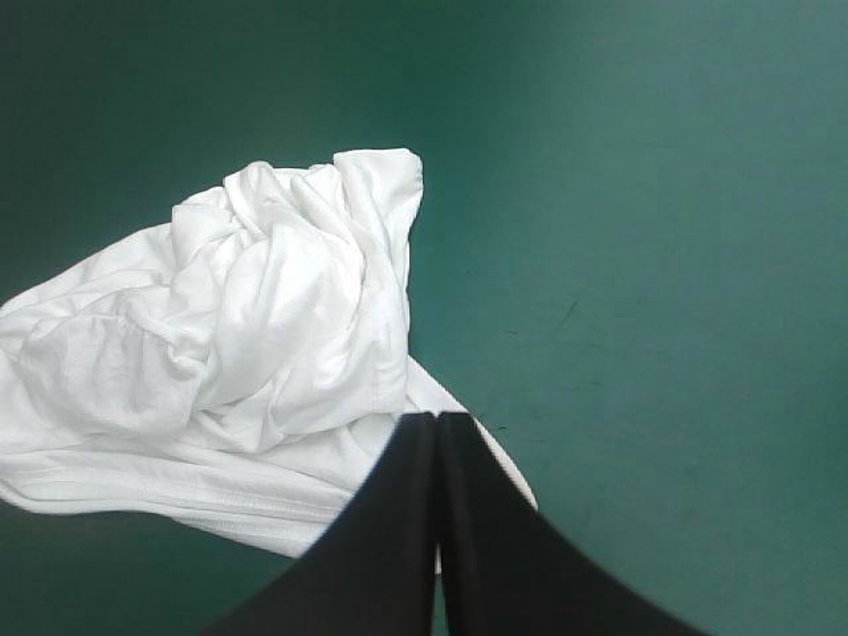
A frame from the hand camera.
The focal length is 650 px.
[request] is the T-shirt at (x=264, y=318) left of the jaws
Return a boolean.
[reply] True
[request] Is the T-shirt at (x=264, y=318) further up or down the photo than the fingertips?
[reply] Up
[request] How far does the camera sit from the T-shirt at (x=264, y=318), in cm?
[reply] 34.2
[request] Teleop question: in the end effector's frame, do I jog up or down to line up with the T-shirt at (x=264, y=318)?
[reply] down
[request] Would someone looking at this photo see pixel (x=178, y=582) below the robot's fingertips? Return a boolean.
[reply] True
